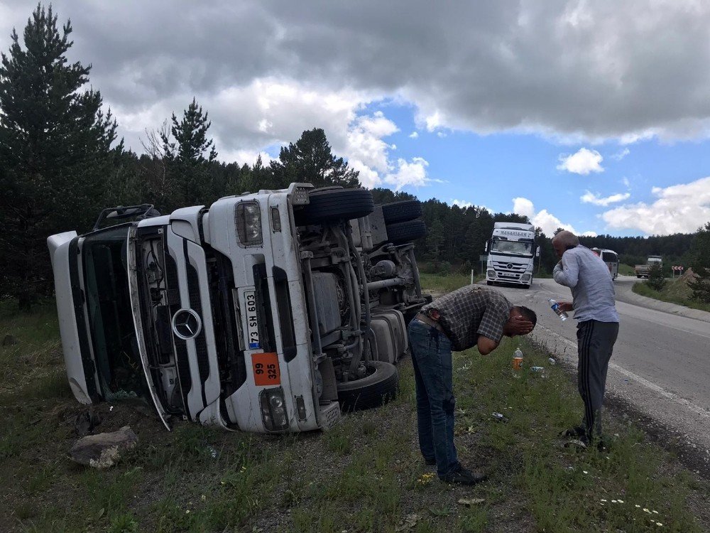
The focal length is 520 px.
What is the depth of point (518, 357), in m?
6.05
